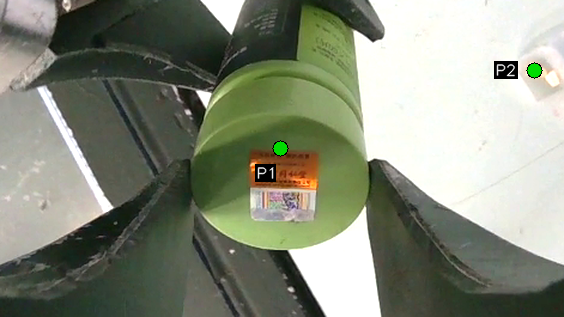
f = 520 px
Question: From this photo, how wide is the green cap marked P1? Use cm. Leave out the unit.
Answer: 4.3

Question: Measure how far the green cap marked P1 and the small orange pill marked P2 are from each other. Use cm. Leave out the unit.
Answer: 31.7

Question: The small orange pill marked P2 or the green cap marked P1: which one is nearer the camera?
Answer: green cap

